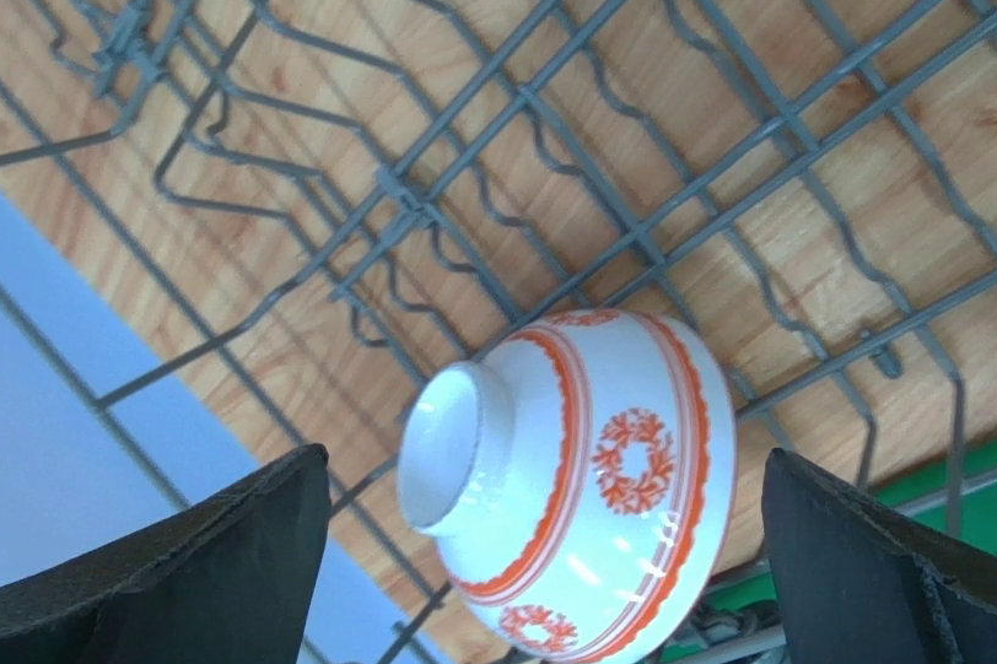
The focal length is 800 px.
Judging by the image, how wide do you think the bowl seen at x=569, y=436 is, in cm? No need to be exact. 9 cm.
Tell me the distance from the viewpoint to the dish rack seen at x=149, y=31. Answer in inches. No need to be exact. 12 in.
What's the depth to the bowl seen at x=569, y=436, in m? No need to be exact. 0.21 m.
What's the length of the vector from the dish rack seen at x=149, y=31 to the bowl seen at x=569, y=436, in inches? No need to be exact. 10 in.
